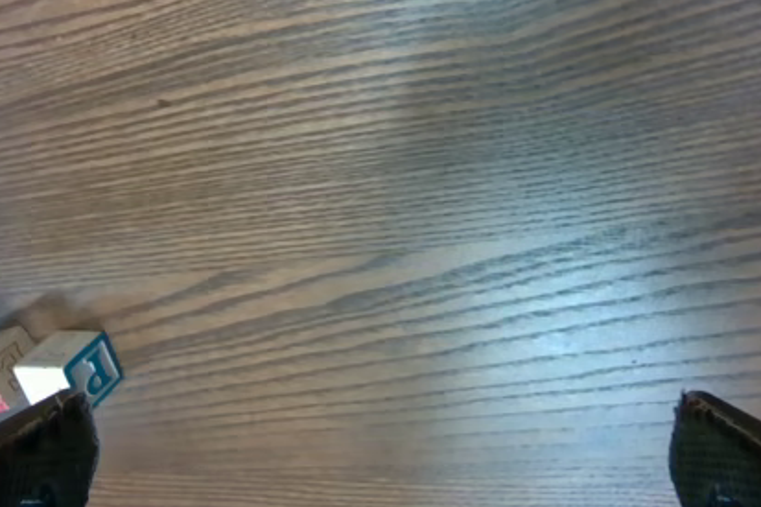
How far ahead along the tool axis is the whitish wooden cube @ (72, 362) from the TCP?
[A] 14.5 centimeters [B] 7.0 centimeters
A
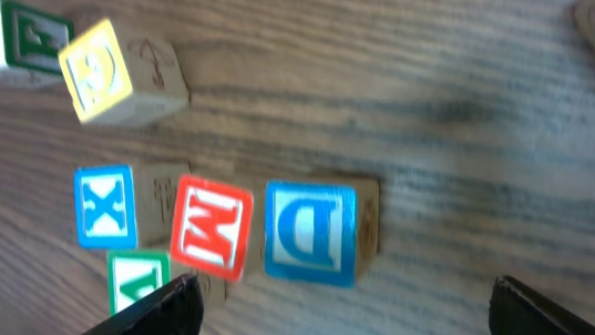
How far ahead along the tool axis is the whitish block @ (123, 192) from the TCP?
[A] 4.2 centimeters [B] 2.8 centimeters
A
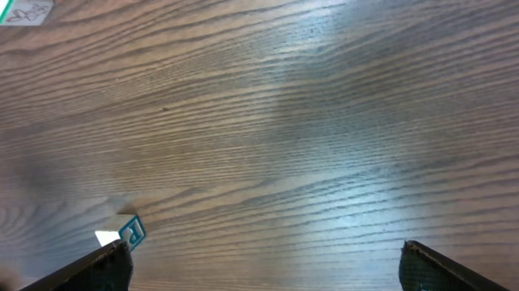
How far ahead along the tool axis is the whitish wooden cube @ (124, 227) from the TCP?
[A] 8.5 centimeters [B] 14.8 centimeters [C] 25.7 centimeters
B
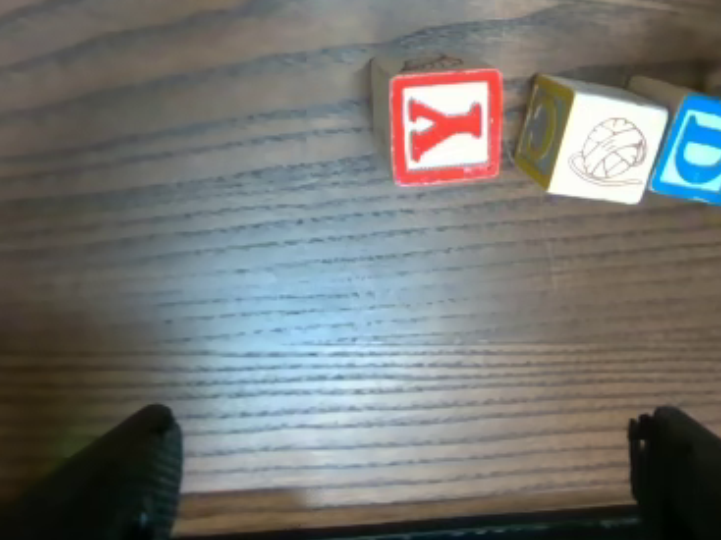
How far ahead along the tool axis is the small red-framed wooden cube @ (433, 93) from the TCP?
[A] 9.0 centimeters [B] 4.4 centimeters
A
